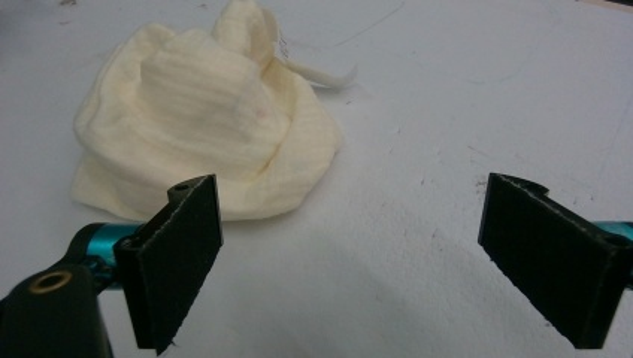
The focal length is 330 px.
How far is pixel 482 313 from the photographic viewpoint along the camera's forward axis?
13.2 centimetres

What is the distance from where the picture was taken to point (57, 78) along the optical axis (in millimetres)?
260

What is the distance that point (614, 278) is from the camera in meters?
0.06

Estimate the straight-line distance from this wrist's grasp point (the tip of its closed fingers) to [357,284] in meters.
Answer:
0.05

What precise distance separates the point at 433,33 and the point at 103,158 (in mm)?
275

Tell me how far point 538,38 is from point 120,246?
1.130 feet

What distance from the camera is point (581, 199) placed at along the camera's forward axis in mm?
168

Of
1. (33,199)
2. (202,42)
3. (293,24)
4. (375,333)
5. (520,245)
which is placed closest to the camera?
(520,245)

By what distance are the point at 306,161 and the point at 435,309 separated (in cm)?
8.8

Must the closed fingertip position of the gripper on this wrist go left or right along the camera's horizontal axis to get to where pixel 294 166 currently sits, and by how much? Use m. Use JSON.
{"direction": "left", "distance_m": 0.019}

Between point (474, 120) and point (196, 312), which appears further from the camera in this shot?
point (474, 120)

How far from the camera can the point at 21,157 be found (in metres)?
0.20

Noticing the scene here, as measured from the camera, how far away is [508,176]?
90 mm

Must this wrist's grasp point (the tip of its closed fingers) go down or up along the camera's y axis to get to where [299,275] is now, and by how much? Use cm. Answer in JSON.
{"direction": "down", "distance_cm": 3.7}

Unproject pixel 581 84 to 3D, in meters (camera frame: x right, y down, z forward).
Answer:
(0.193, -0.069, 0.234)

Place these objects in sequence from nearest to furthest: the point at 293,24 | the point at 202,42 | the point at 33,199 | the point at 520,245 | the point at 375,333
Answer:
the point at 520,245, the point at 375,333, the point at 202,42, the point at 33,199, the point at 293,24

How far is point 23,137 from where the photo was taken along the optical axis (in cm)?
21.5

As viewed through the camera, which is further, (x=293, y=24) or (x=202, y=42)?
(x=293, y=24)

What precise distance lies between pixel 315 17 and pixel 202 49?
0.646 ft

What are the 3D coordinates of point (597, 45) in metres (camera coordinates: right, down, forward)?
(0.235, -0.111, 0.269)

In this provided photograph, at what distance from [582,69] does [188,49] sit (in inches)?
11.12

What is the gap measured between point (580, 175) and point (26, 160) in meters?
0.33

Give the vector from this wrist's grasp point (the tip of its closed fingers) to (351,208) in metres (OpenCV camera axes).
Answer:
(0.010, 0.009, 0.057)

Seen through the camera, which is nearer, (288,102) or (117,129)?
(117,129)

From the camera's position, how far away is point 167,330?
68mm

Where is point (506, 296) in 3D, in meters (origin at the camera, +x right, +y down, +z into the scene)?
(0.081, 0.050, 0.137)

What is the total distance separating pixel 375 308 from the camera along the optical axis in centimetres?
13.6
